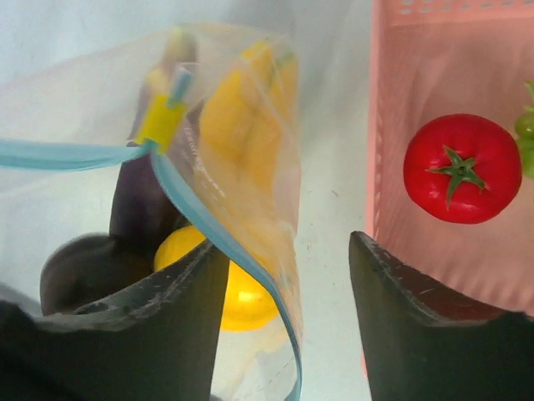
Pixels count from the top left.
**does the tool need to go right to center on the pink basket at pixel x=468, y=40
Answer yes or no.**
Yes.

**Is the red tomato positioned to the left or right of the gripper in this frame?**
Right.

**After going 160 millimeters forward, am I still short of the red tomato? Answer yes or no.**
No.

